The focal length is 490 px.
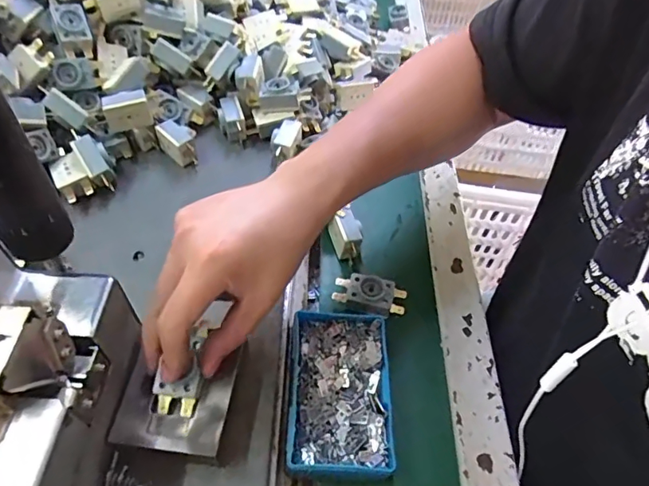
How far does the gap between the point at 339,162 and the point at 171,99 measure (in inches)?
8.98

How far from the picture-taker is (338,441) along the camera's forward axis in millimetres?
338

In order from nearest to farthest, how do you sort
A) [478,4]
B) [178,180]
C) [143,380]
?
[143,380] < [178,180] < [478,4]

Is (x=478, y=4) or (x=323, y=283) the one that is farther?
(x=478, y=4)

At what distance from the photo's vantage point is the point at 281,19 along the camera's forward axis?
55.4 centimetres

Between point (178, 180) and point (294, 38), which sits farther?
point (294, 38)

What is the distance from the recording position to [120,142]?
1.479 feet

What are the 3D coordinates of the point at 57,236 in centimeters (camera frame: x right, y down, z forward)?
(-13.9, -0.4, 25.8)

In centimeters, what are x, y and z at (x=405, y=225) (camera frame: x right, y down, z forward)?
(7.8, -1.7, 47.5)

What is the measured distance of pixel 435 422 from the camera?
359 millimetres

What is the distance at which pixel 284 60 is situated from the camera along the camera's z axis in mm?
509

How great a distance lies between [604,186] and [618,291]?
0.067 metres

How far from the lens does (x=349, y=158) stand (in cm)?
32.9

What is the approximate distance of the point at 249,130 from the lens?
478 millimetres

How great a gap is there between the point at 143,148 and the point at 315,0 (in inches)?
11.65

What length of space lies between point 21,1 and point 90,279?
296 millimetres

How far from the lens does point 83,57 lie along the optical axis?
447 mm

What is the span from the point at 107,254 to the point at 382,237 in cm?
24.0

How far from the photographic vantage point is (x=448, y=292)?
427 mm

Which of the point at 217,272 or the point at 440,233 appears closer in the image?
the point at 217,272

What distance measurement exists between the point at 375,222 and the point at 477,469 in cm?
22.8

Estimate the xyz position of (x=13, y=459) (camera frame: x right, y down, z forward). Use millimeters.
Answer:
(-146, 101, 232)

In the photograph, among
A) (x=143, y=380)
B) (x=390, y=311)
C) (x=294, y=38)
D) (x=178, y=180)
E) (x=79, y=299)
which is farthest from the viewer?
(x=294, y=38)
